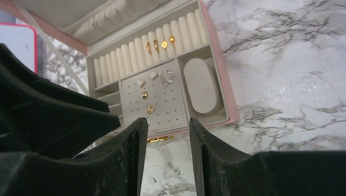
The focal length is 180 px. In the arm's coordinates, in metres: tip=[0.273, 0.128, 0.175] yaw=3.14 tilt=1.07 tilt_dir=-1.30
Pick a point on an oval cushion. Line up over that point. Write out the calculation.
Oval cushion: pixel (202, 85)
Going straight down, the gripper lands at: (215, 122)
Gap right in the picture ≈ 0.006 m (as if seen from straight overhead; perspective puts the point's pixel left of the landing spot)
Gap up in the picture ≈ 0.044 m
Picture right, in the arm's axes = (cos(yaw), sin(yaw)) = (cos(3.14), sin(3.14)) = (-1.000, 0.002)
Picture up, in the arm's axes = (-sin(yaw), cos(yaw)) = (-0.002, -1.000)
Move = gap right × picture right + gap up × picture up = 0.006 × (-1.000, 0.002) + 0.044 × (-0.002, -1.000) = (-0.006, -0.044) m
Target = tip + move = (0.273, 0.128) + (-0.006, -0.044) = (0.267, 0.084) m
Length of the move = √((-0.006)² + (-0.044)²) = 0.044 m
Lined up already (within 0.02 m)? 0.044 ≥ 0.02, so no
